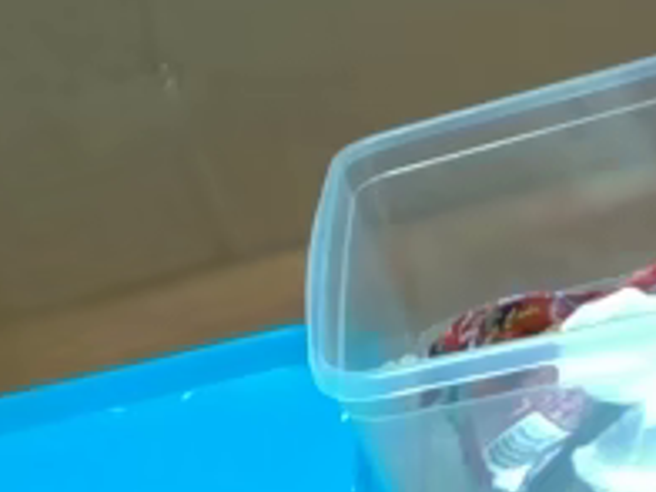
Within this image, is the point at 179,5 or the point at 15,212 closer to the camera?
the point at 179,5

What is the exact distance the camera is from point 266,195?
24.90 inches

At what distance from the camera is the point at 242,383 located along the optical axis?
51.3cm

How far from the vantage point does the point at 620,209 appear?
0.462 metres

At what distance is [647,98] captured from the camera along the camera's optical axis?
17.16 inches

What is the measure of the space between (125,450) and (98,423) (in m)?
0.035

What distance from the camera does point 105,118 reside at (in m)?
0.618

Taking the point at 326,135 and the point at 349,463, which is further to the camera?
the point at 326,135

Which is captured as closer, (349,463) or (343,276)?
(343,276)

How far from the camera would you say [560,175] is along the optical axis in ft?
1.481

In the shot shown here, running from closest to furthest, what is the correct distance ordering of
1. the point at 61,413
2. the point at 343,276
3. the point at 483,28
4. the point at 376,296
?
the point at 343,276 → the point at 376,296 → the point at 61,413 → the point at 483,28

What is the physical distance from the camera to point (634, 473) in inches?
12.38

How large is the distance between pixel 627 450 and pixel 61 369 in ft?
1.218

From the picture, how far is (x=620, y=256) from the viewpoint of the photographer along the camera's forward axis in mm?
475

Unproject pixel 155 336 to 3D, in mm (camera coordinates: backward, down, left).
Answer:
(-600, 51, 97)

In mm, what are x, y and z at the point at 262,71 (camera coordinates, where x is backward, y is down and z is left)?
(-601, -95, 37)

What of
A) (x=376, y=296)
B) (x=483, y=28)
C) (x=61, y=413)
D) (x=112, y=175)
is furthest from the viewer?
(x=112, y=175)

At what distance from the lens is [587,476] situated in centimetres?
30.8

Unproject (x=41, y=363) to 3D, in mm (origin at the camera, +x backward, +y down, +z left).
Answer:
(-614, 68, 165)

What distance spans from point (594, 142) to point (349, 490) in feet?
0.551

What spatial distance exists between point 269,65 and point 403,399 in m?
0.344

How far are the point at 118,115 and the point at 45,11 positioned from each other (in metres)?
0.070

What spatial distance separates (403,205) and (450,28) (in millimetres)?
167
